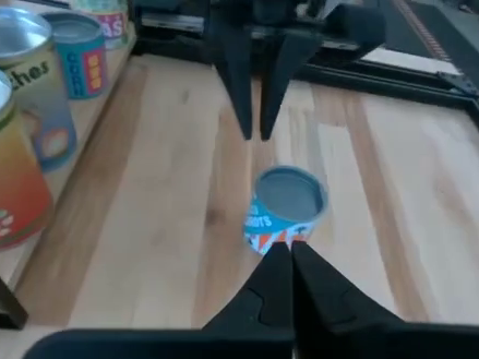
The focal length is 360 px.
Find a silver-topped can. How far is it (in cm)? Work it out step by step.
Position in the image: (290, 195)
Endpoints: (261, 253), (302, 170)
Span in the image = sqrt((302 - 261)**2 + (253 - 170)**2) = 93 px
True span ~ 8.2 cm
Depth = focal length * true span / span in the image = 360 * 8.2 / 93 = 31.7 cm
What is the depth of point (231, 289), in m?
0.29
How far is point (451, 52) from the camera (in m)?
2.99
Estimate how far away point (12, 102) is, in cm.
19.0
